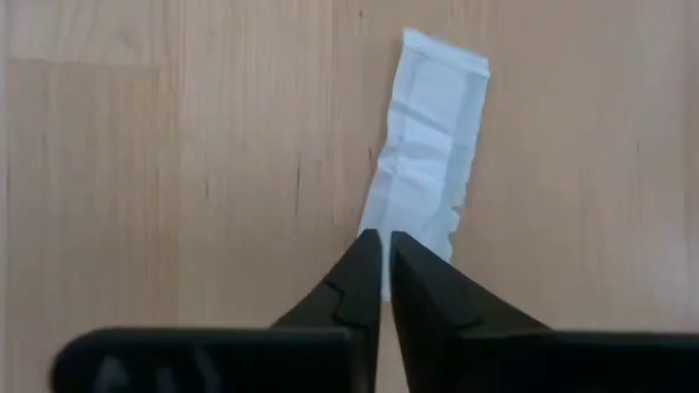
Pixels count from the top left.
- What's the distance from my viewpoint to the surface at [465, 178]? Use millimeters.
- Somewhere near 133 mm.
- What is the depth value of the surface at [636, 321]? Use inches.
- About 6.0 in from the camera.
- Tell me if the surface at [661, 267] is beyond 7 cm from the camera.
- yes
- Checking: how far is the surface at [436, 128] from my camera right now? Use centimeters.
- 13.1 cm, roughly.
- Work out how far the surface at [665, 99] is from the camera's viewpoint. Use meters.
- About 0.156 m.
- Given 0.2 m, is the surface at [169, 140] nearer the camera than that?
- yes
